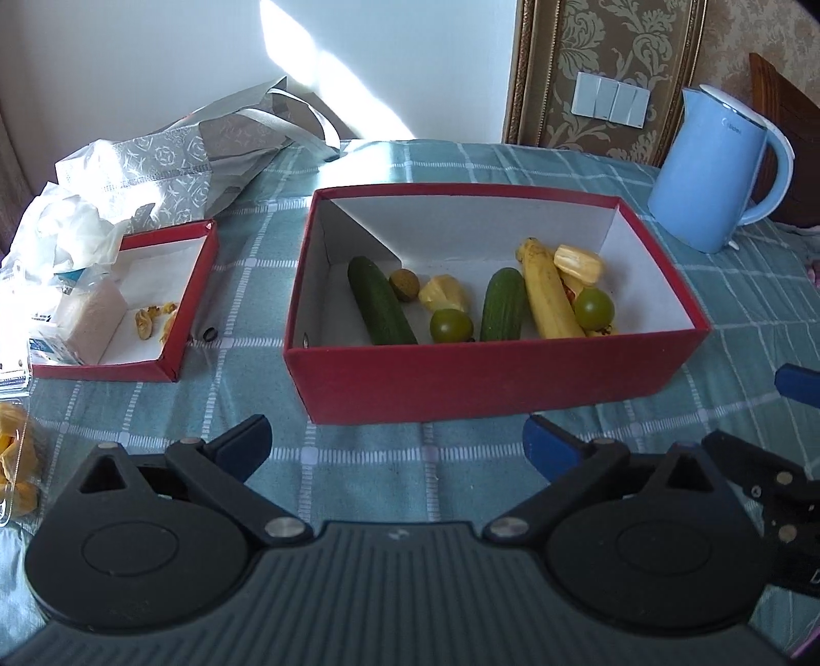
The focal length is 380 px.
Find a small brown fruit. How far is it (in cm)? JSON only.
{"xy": [405, 285], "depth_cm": 34.1}
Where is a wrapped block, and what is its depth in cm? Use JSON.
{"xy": [87, 321], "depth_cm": 28.6}
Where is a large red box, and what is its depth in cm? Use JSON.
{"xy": [492, 382], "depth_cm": 24.2}
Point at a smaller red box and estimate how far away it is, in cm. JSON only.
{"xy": [190, 297], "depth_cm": 33.4}
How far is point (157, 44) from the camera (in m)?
0.497
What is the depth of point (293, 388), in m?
0.301
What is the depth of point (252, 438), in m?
0.121
